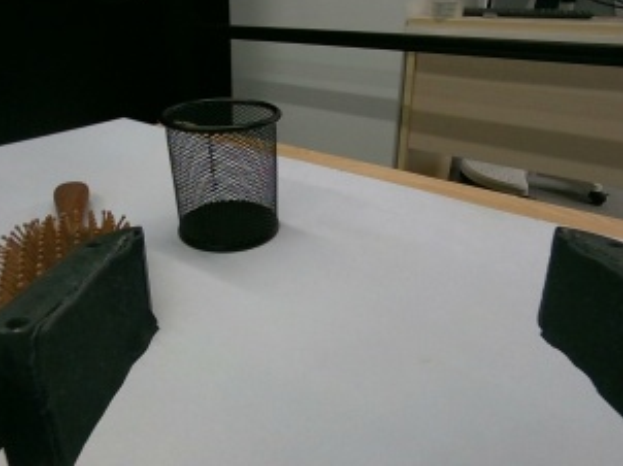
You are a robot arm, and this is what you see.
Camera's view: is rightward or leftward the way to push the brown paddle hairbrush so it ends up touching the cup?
rightward
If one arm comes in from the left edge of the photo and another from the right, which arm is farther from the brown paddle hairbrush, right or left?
right
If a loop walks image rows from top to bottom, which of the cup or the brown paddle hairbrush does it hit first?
the cup
